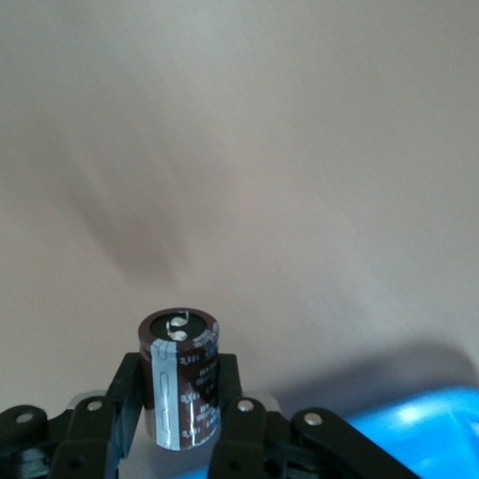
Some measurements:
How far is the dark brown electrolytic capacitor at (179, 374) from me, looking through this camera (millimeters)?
136 millimeters.
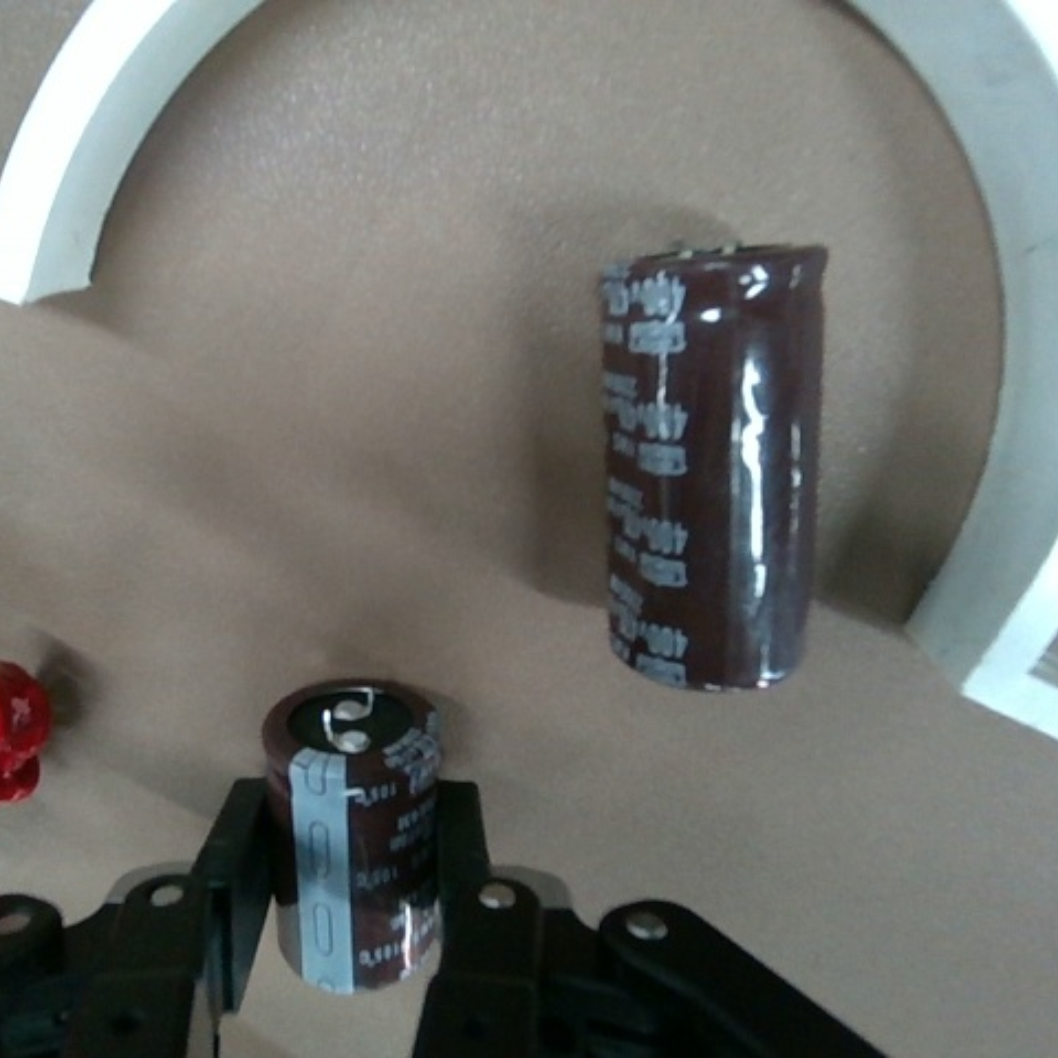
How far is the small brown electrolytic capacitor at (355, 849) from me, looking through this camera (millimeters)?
139 millimeters.
